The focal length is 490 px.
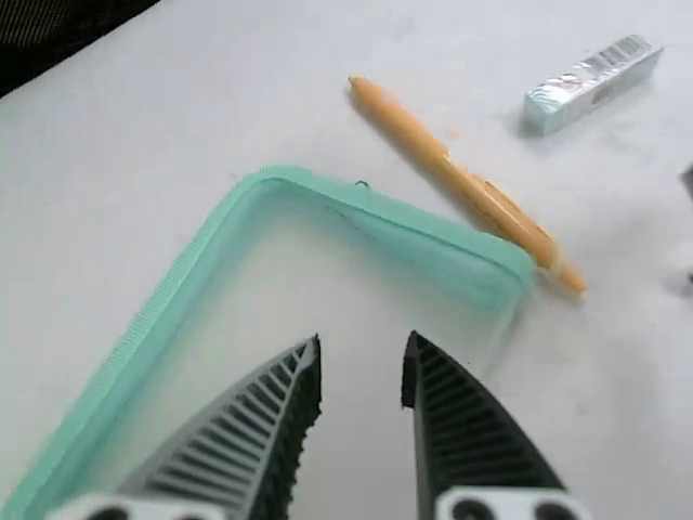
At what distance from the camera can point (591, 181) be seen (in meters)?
0.21

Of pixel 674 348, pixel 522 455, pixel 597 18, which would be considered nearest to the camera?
pixel 522 455

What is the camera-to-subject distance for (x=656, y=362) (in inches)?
6.83

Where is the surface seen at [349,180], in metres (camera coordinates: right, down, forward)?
(0.001, -0.039, 0.233)

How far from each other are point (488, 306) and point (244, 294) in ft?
0.34

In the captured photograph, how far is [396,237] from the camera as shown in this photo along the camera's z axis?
0.21 m

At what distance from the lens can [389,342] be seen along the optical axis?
0.642 feet

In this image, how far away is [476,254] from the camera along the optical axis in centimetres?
19.7

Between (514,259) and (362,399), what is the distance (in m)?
0.08

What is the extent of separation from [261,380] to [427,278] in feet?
0.36

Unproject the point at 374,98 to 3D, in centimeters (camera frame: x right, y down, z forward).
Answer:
(1.3, -8.0, 23.8)

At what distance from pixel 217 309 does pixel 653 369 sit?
0.566ft

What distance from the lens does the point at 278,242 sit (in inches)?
8.91

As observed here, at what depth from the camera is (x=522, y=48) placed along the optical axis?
24.6cm

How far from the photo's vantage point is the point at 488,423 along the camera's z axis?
9.6cm

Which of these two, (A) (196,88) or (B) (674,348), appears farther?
(A) (196,88)

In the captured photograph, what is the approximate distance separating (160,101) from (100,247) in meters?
0.09

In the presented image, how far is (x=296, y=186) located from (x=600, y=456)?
163 mm

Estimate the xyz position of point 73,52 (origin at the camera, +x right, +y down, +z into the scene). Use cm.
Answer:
(-17.9, -13.7, 32.0)

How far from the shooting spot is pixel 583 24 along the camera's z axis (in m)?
0.24

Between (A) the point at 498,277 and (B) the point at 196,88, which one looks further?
(B) the point at 196,88

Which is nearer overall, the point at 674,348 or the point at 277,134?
the point at 674,348

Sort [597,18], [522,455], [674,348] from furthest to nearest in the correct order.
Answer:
[597,18]
[674,348]
[522,455]
